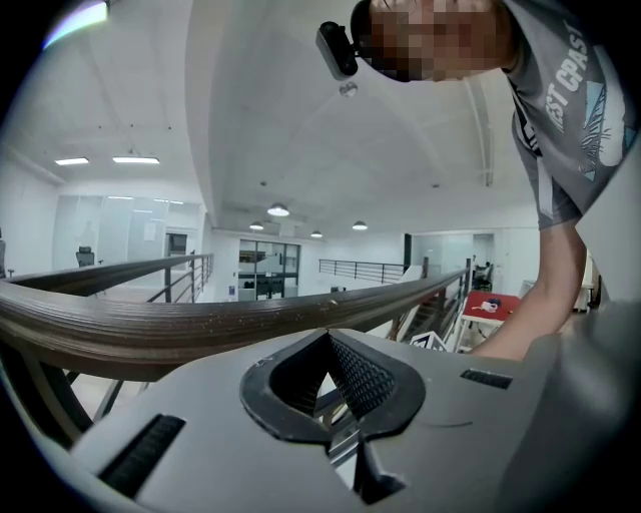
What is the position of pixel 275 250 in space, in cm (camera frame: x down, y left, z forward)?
(-17.2, 294.4, 871.5)

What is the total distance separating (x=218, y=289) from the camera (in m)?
6.508

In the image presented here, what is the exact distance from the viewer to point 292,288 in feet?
30.756

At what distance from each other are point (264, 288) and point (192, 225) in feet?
16.318

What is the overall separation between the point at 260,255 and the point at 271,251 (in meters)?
0.692

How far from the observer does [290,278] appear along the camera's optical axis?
9302mm

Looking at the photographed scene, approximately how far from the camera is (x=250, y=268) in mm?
7829

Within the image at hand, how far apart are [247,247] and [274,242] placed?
159.4 cm

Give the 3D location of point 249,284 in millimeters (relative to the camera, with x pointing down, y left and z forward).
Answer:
(1675, 4184, 7771)

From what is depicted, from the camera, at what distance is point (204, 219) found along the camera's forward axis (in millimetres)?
3708

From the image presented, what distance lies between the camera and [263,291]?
8244mm

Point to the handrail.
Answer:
(150, 322)

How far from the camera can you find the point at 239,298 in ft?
24.296

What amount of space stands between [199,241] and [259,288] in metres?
5.068

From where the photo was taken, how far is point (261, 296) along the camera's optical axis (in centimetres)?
816.3
